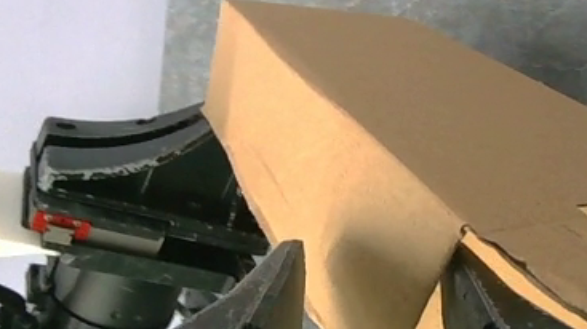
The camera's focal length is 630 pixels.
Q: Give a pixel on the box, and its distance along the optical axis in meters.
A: [383, 277], 0.14 m
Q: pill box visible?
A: no
